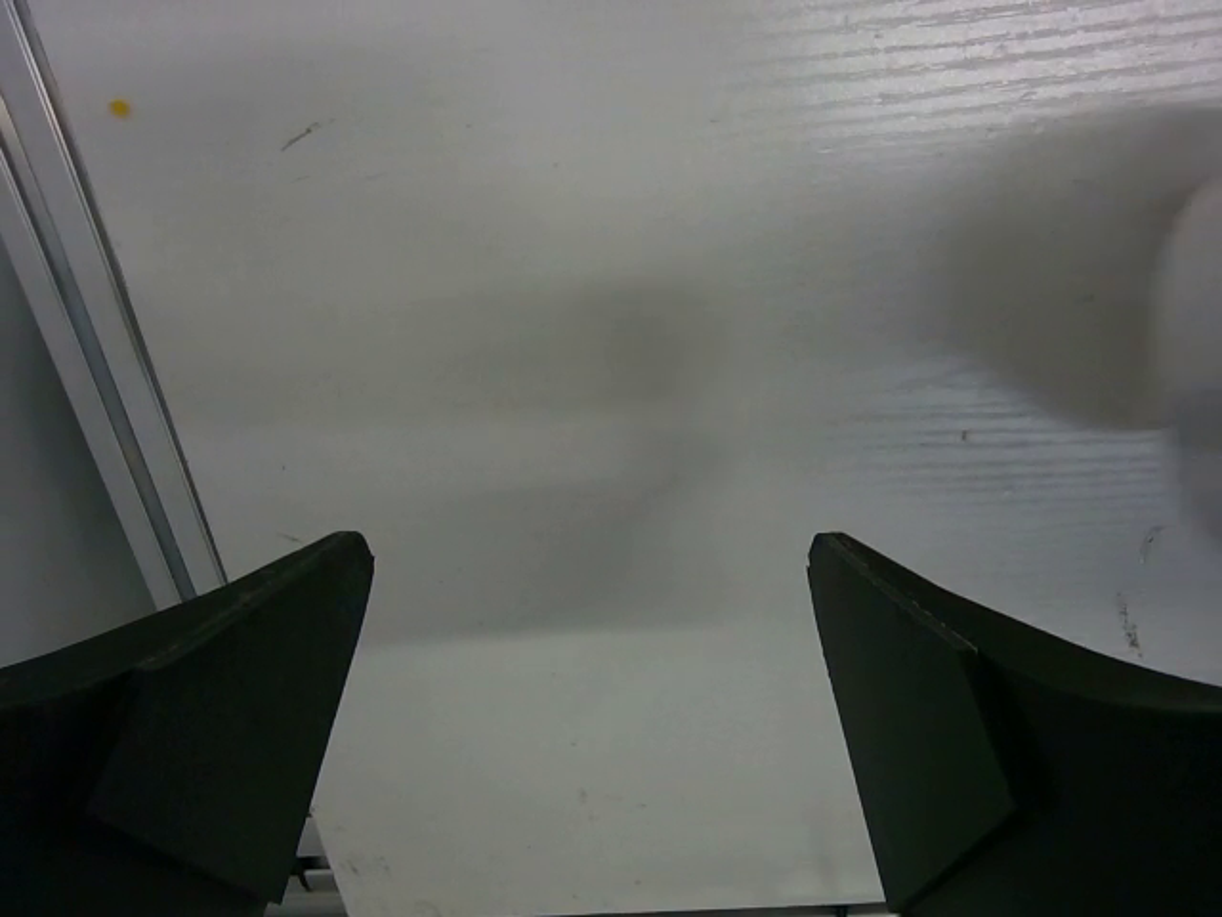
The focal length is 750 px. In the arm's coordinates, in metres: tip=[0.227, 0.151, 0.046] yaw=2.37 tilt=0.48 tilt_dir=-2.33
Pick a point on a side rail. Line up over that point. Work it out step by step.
Side rail: at (115, 365)
Spot straight below the gripper: (595, 455)
Offset right in the image ≈ -0.121 m
Offset up in the image ≈ 0.026 m
Image right, in the arm's axes = (cos(yaw), sin(yaw)) = (cos(2.37), sin(2.37)) = (-0.717, 0.697)
Image up, in the arm's axes = (-sin(yaw), cos(yaw)) = (-0.697, -0.717)
Move = offset right * image right + offset up * image up = -0.121 * (-0.717, 0.697) + 0.026 * (-0.697, -0.717) = (0.069, -0.103) m
New position = tip + move = (0.227, 0.151) + (0.069, -0.103) = (0.296, 0.048) m
Length of the move = sqrt(0.069^2 + (-0.103)^2) = 0.124 m
Already lined up (within 0.02 m)? 0.124 >= 0.02, so no
